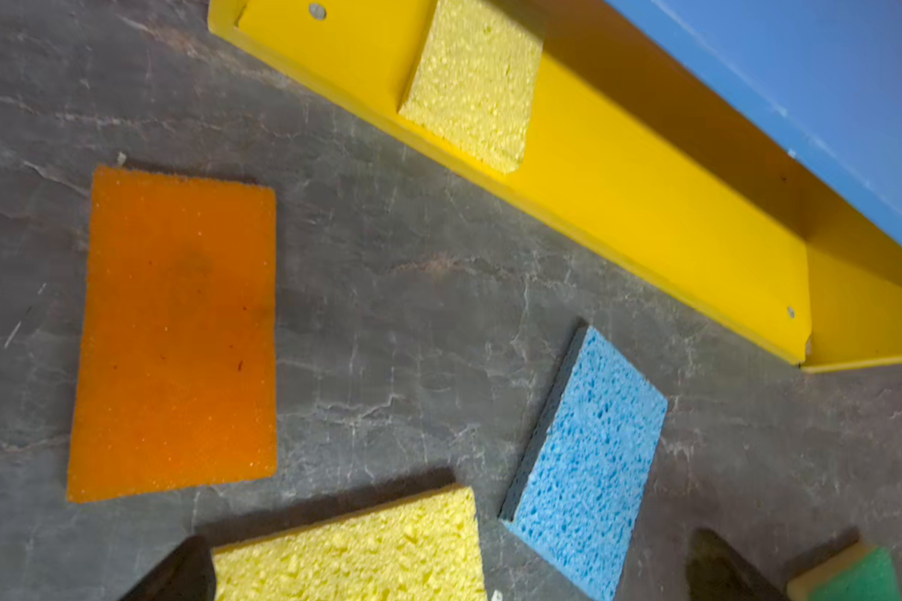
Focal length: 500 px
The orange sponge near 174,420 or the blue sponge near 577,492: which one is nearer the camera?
The orange sponge is nearer.

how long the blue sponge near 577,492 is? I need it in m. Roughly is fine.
That's around 0.12 m.

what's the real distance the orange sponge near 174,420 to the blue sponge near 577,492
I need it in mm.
Approximately 203 mm.

